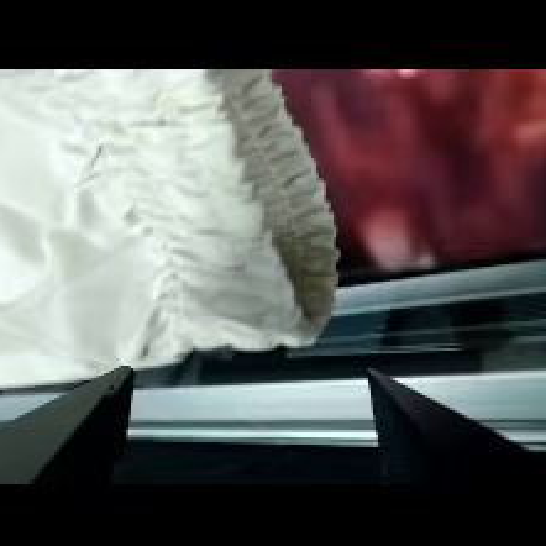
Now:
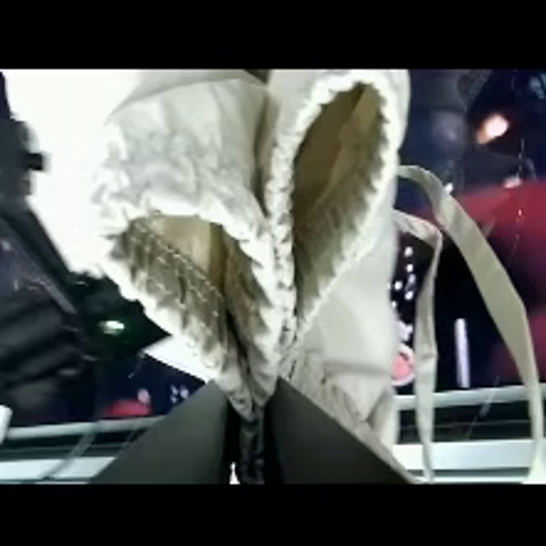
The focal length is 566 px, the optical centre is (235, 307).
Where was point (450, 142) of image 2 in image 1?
out of view
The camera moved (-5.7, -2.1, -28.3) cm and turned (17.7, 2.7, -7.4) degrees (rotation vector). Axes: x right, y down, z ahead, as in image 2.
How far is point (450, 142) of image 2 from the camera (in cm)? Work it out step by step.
In image 1: out of view, so can't triangulate
Depth by eye ≈ 38.7 cm
